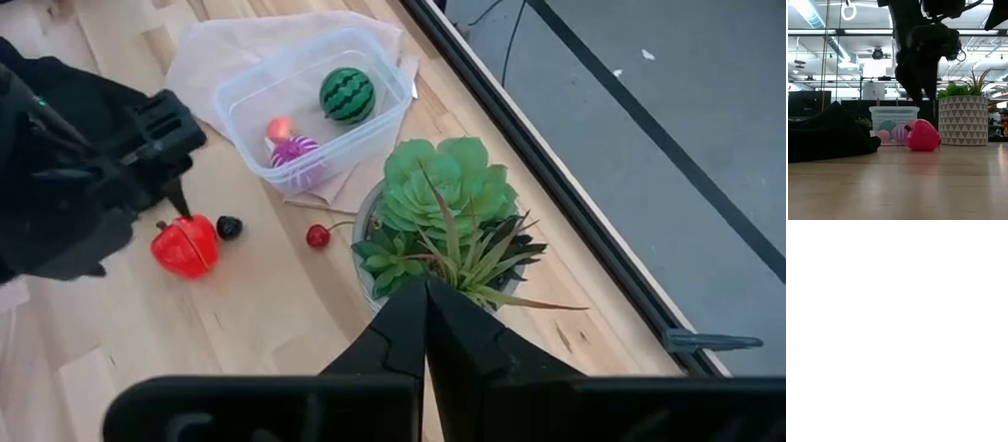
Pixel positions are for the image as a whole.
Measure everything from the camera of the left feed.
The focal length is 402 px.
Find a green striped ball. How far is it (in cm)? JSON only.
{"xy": [346, 94], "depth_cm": 41.3}
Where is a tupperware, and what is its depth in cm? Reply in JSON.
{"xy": [313, 104], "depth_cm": 47.0}
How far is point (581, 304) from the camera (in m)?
0.408
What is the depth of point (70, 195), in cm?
20.2
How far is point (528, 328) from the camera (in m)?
0.397
